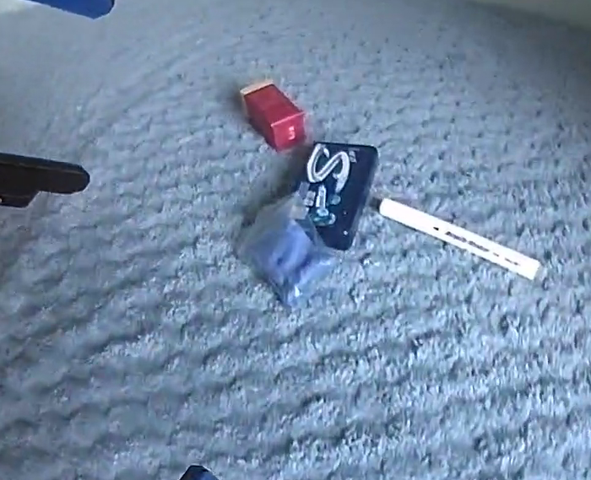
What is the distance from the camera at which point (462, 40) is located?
52.8cm

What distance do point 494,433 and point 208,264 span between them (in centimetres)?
21.4

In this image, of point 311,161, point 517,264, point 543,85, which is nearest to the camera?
point 517,264

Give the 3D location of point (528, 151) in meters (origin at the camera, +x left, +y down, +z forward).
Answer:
(-0.187, -0.079, 0.394)

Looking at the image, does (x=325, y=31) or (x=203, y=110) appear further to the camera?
(x=325, y=31)

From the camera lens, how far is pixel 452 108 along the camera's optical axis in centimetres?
44.1

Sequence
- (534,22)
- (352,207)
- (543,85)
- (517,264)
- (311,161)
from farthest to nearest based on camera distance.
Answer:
1. (534,22)
2. (543,85)
3. (311,161)
4. (352,207)
5. (517,264)

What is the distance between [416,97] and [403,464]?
0.33 metres

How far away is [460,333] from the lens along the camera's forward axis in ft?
0.95

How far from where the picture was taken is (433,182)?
0.38m

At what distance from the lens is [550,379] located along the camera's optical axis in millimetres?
264

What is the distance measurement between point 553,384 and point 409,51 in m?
0.38

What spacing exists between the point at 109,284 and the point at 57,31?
0.57 m

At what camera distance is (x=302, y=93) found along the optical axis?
0.48m

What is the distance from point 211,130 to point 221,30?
21.3cm

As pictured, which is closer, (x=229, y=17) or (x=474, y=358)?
(x=474, y=358)

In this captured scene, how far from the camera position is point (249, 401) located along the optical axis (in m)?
0.28

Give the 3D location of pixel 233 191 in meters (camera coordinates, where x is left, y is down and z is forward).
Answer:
(0.048, -0.037, 0.397)

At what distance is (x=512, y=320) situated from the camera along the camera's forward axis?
29.1 centimetres

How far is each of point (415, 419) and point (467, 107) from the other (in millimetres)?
296

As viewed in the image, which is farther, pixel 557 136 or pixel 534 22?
pixel 534 22

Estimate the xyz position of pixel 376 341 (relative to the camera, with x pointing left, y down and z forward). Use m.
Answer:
(-0.047, 0.059, 0.297)

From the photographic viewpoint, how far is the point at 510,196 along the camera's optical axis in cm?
36.0
